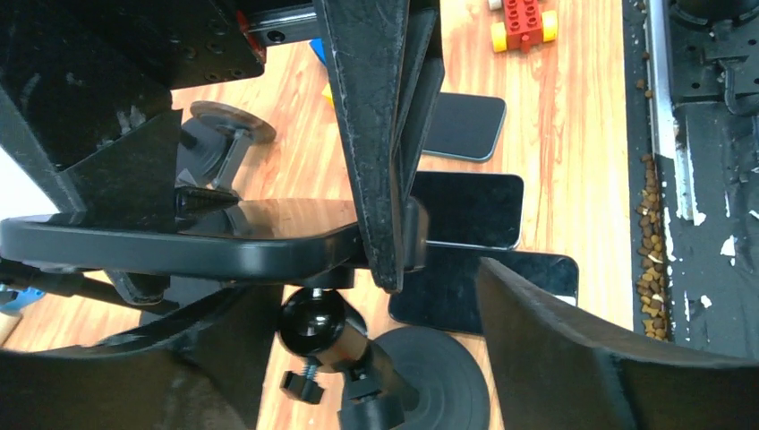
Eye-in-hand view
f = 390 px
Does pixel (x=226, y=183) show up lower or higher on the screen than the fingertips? higher
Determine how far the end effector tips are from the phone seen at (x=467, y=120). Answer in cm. 26.9
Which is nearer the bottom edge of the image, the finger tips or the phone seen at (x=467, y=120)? the finger tips
